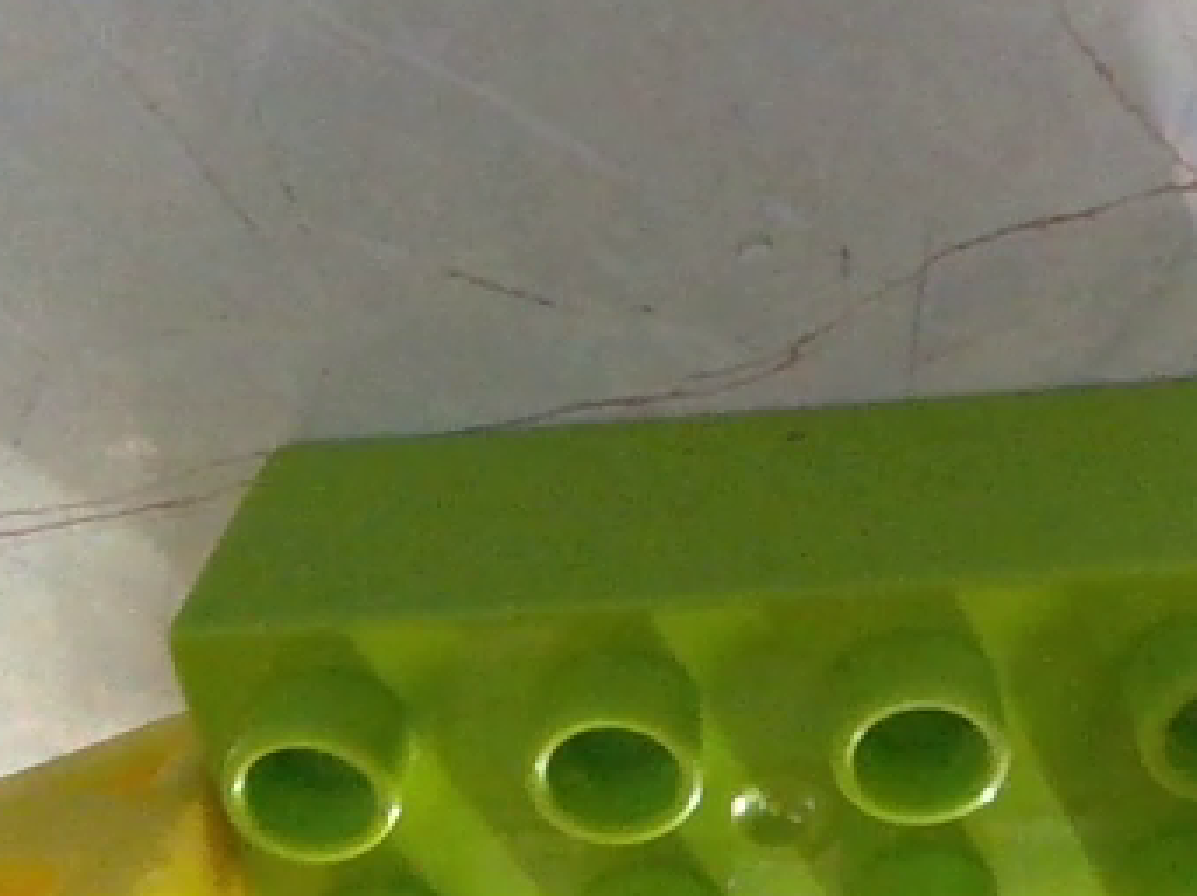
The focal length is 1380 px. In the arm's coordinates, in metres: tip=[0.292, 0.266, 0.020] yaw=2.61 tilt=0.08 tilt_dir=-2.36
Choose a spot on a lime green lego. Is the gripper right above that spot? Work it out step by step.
Lime green lego: at (789, 747)
Where the gripper would land: (793, 778)
Offset right in the picture ~ -0.001 m
Offset up in the picture ~ 0.015 m
Picture right, in the arm's axes = (cos(yaw), sin(yaw)) = (cos(2.61), sin(2.61)) = (-0.862, 0.507)
Picture up, in the arm's axes = (-sin(yaw), cos(yaw)) = (-0.507, -0.862)
Move = offset right * picture right + offset up * picture up = -0.001 * (-0.862, 0.507) + 0.015 * (-0.507, -0.862) = (-0.007, -0.013) m
New position = tip + move = (0.292, 0.266) + (-0.007, -0.013) = (0.285, 0.253) m
Length of the move = sqrt((-0.007)**2 + (-0.013)**2) = 0.015 m
Lined up (within 0.02 m)? 0.015 < 0.02, so yes
